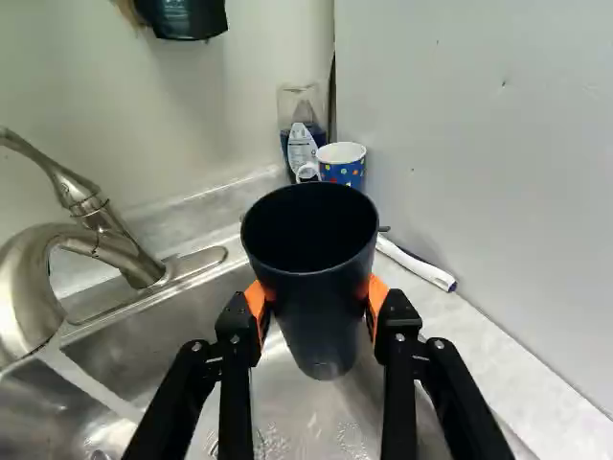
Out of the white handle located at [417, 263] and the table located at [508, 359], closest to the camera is the table.
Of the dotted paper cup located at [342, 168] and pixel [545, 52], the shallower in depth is pixel [545, 52].
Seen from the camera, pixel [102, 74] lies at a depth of 30.5 centimetres.
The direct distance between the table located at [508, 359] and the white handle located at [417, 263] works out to 15.8 centimetres.
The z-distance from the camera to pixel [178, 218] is 44.6 centimetres.
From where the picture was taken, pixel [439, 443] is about 25.0 centimetres away.
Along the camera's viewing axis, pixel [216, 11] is 26.3 centimetres out.
